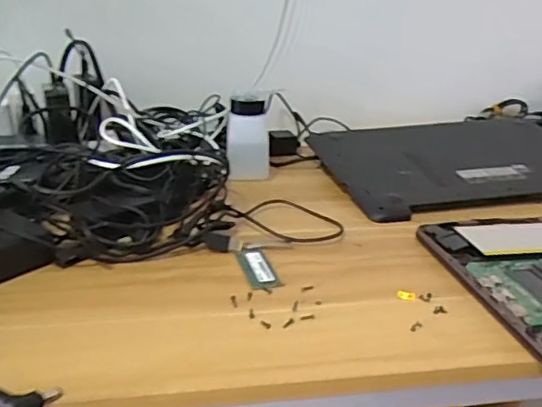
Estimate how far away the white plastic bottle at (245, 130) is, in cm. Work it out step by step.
Endpoints: (247, 92), (247, 180)
Real span: about 11.2 cm
Span in pixels = 180 - 92 = 88 px
Focal length: about 560 px
Depth = focal length * real span / span in pixels = 560 * 11.2 / 88 = 71.3 cm
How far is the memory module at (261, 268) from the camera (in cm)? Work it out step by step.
Endpoints: (245, 249), (268, 288)
Real span: about 4.2 cm
Span in pixels = sqrt((268 - 245)^2 + (288 - 249)^2) = 45 px
Depth = focal length * real span / span in pixels = 560 * 4.2 / 45 = 52.3 cm
